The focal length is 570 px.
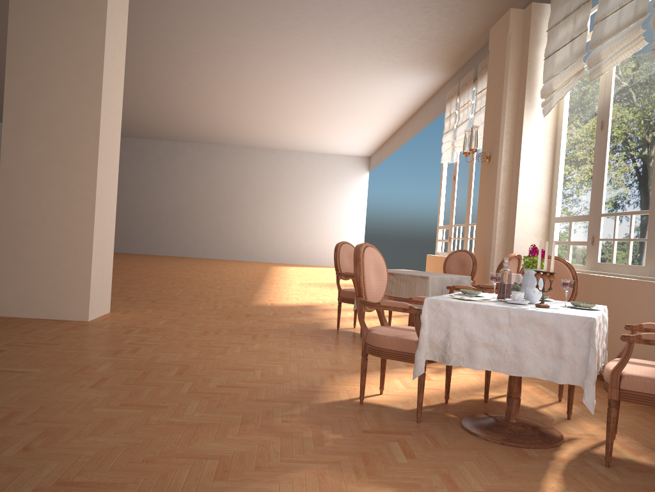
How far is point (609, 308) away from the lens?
14.2 feet

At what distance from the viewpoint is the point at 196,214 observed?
65.3 feet

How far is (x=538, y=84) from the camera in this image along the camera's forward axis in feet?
18.8

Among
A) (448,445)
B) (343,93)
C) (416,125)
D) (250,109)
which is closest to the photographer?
(448,445)

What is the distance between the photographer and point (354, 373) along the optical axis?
402 centimetres

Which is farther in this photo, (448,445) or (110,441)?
(448,445)

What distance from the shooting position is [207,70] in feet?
35.4

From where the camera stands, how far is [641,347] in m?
3.91

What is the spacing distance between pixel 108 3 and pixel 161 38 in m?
4.03

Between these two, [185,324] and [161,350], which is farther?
[185,324]

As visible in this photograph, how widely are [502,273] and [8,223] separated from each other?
4.62 m

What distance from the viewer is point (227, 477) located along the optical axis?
7.11 ft

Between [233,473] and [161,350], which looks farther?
[161,350]

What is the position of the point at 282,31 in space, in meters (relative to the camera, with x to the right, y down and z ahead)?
(-0.67, -3.31, 8.48)

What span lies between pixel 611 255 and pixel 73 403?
4.08 meters

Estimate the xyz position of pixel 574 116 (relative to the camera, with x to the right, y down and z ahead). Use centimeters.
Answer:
(235, -130, 542)

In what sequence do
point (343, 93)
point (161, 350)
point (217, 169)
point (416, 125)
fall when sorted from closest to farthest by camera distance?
point (161, 350) < point (343, 93) < point (416, 125) < point (217, 169)

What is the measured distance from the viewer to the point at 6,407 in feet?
9.18

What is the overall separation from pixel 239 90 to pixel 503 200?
7.86 metres

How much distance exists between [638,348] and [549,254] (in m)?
1.89

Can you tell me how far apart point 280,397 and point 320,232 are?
1698cm

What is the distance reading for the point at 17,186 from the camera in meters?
5.34

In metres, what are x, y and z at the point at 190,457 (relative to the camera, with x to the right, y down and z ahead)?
(-0.56, 0.84, 2.33)
